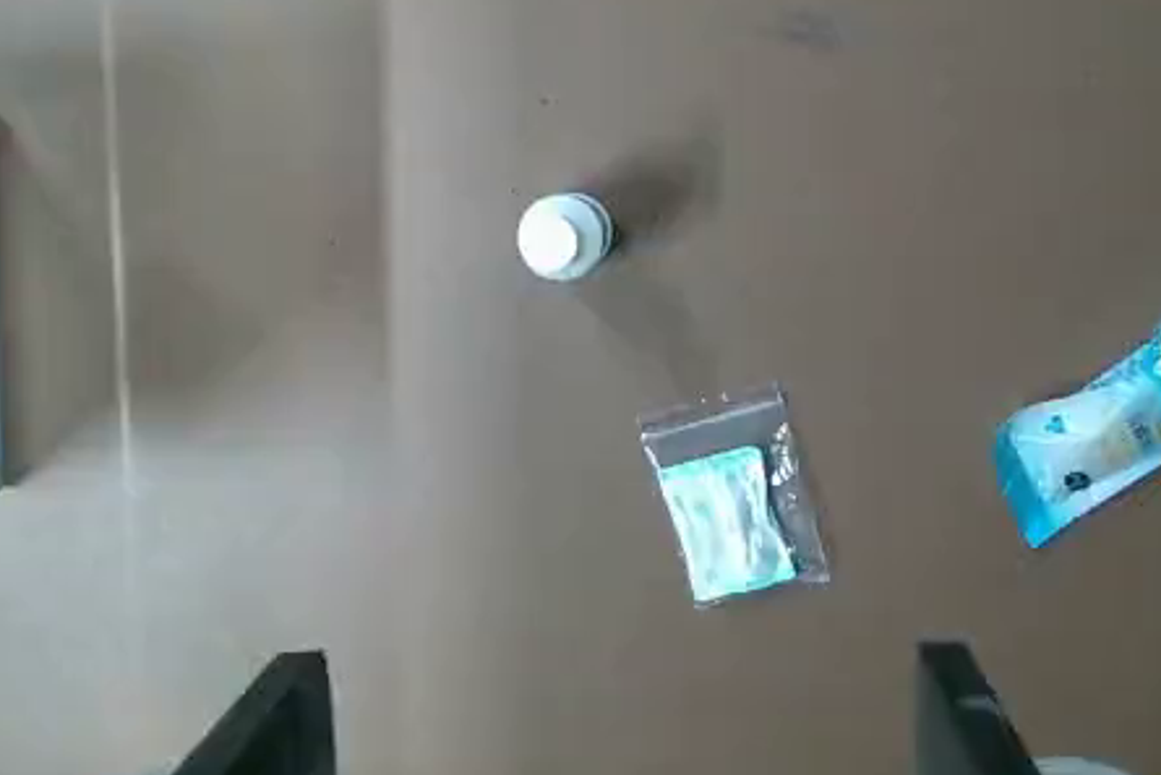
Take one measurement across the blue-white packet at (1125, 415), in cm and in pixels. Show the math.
Physical span ~ 6.5 cm
Edges: (1101, 373), (1155, 465)
Span in pixels = sqrt((1155 - 1101)**2 + (465 - 373)**2) = 107 px
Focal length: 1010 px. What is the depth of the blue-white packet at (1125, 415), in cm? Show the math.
Depth = focal length * physical span / span in pixels = 1010 * 6.5 / 107 = 61.4 cm
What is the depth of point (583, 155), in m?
0.60
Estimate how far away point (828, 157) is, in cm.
59.5
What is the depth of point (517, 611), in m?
0.64
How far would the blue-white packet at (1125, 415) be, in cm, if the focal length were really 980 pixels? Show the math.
Depth = focal length * physical span / span in pixels = 980 * 6.5 / 107 = 59.5 cm
